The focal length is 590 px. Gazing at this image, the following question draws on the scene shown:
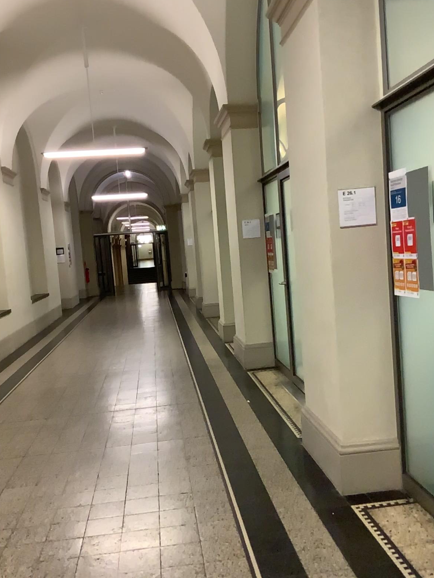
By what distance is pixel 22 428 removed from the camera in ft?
16.2

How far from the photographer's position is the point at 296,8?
10.8 feet

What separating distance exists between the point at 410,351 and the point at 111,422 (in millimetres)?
2604

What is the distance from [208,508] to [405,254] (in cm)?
178

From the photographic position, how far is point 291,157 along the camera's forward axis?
379 cm

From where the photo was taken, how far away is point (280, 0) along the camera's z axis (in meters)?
3.43

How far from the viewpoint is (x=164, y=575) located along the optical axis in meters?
2.65

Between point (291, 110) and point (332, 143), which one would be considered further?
point (291, 110)

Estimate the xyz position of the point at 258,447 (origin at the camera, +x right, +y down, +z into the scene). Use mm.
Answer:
(290, 1123, 4152)

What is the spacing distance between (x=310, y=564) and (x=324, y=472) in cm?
99

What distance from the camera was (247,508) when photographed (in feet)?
10.6

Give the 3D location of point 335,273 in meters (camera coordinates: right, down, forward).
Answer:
(0.67, -0.09, 3.31)

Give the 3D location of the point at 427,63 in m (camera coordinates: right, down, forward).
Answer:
(0.95, -1.02, 2.67)

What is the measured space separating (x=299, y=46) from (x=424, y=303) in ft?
5.32

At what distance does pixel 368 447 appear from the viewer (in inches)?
134

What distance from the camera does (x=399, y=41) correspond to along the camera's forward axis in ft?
10.8

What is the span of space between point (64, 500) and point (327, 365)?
176 centimetres

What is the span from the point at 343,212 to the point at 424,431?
1.38 meters

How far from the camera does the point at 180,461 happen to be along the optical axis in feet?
13.1
